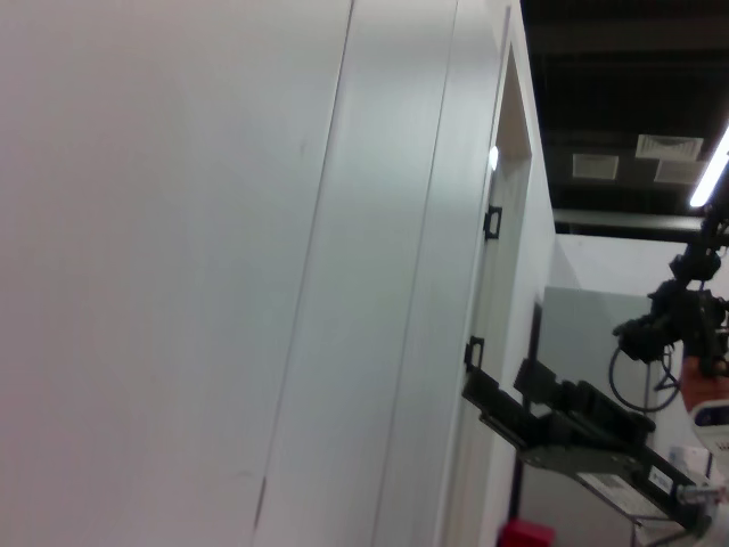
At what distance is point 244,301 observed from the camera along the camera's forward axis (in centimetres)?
43.1

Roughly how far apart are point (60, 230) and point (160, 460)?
0.464 ft

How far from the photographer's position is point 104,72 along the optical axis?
0.31 meters

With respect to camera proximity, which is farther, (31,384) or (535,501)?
(535,501)

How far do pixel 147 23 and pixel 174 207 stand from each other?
89 millimetres

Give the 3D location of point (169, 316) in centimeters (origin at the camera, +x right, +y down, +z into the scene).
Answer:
(-9.8, 2.1, 36.5)

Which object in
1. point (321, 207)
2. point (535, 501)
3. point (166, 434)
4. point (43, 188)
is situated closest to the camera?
point (43, 188)

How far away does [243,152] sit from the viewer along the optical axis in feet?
1.35

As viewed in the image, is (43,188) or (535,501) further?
(535,501)

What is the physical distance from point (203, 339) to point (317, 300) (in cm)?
14.6

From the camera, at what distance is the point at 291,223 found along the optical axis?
0.48 meters

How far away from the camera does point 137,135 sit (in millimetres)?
329

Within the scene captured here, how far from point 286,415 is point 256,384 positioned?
0.06 meters

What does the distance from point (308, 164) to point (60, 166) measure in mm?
221

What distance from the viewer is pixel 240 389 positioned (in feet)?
1.44

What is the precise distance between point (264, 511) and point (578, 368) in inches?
61.00

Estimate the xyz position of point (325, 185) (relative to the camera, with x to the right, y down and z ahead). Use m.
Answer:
(-0.024, -0.069, 0.520)

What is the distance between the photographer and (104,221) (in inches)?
12.45

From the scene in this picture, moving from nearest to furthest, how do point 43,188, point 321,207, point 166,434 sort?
1. point 43,188
2. point 166,434
3. point 321,207

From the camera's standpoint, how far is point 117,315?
1.086 feet

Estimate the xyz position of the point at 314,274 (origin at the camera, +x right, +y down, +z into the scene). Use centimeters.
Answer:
(-3.1, -0.2, 51.9)

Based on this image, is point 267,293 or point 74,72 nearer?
point 74,72

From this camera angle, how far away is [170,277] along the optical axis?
0.36 meters
